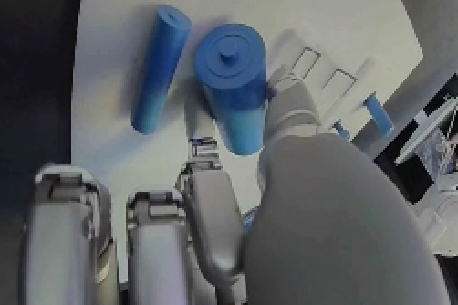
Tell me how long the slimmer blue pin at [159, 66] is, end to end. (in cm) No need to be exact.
I'd guess 5 cm.
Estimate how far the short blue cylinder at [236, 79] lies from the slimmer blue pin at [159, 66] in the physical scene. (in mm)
Just about 33 mm.
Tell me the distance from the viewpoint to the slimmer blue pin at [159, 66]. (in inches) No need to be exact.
I'd estimate 4 in.
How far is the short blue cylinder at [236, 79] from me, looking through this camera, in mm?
Around 104 mm.
